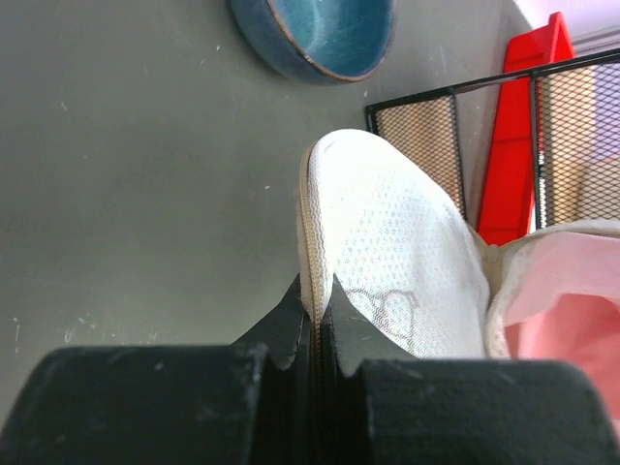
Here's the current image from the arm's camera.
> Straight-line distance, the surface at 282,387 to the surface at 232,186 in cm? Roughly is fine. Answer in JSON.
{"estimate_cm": 25}
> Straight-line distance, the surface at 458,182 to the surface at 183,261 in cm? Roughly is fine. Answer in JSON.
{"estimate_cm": 24}
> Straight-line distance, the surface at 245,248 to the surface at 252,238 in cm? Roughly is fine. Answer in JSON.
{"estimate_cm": 1}
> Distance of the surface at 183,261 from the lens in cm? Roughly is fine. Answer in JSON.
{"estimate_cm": 26}
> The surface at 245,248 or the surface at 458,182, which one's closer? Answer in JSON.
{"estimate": "surface at 245,248"}
